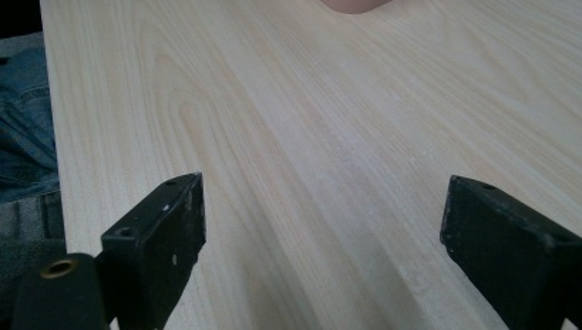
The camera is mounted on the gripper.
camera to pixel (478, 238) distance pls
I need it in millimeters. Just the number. 79
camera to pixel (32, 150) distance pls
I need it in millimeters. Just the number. 318
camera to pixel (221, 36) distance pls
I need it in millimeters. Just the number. 207
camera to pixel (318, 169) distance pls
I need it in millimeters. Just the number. 150
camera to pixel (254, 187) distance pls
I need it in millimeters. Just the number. 147
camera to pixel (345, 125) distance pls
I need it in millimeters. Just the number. 163
